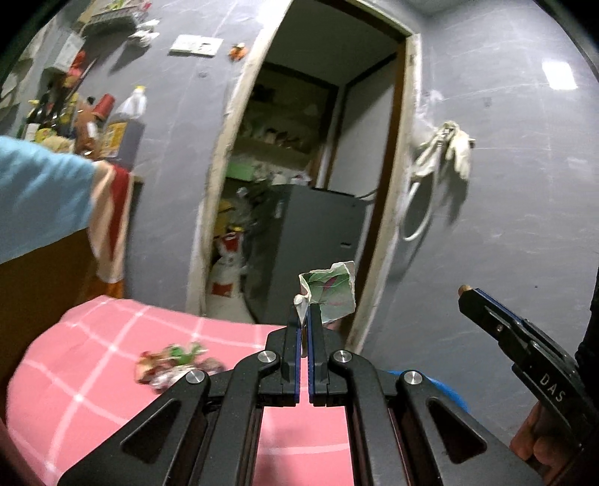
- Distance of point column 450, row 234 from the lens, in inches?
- 29.2 inches
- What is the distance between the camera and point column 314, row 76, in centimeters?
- 176.3 centimeters
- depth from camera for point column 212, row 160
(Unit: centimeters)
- 62.4 centimeters
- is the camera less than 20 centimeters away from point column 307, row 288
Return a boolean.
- true
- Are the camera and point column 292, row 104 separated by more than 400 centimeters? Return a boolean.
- false
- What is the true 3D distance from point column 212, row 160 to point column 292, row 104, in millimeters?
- 1639 millimeters
